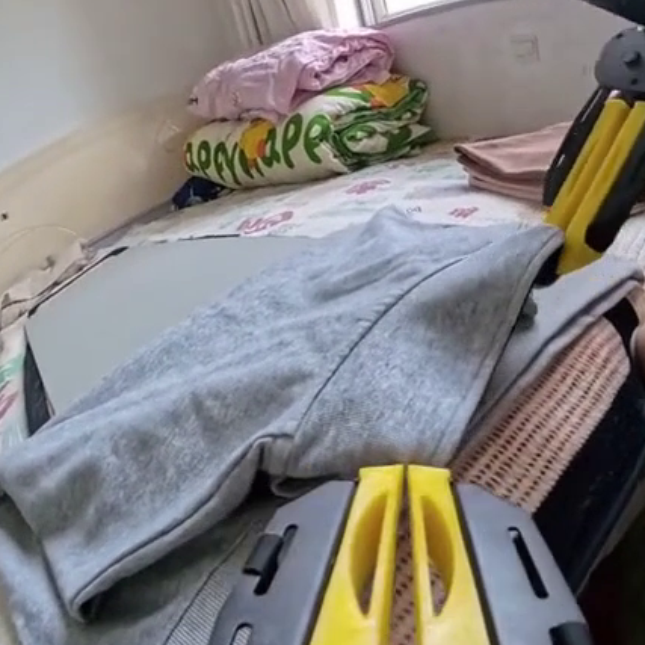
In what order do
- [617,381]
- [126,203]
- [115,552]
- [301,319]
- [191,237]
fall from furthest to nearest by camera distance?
1. [126,203]
2. [191,237]
3. [301,319]
4. [617,381]
5. [115,552]

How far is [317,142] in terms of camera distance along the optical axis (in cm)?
150.1

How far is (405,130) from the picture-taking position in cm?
168.7

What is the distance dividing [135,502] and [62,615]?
0.341 feet

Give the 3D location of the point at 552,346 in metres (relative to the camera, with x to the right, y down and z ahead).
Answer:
(0.181, 0.011, 0.309)

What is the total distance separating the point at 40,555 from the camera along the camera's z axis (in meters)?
0.295

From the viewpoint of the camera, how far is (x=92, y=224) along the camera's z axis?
221.0 cm

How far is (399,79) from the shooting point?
5.577 ft

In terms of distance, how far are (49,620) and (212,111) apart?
2144mm

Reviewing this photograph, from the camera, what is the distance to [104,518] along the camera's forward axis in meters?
0.274

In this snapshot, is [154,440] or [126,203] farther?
[126,203]

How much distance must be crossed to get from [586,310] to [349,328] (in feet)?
0.734

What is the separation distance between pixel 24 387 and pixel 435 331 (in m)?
0.794

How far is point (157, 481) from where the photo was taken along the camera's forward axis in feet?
0.906

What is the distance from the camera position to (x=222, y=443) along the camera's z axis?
27.4cm

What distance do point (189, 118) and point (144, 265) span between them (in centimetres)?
172.5

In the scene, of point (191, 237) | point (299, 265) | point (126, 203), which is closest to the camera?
point (299, 265)

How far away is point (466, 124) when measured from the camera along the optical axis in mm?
1688

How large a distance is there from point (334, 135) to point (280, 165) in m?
0.248

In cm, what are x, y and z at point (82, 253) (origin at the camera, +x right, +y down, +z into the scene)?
(-111.9, -38.5, 189.5)

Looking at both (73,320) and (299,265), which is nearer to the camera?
(299,265)

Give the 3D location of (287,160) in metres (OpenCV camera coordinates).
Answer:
(-0.143, -0.616, 1.616)

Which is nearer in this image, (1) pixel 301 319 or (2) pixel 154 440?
(2) pixel 154 440
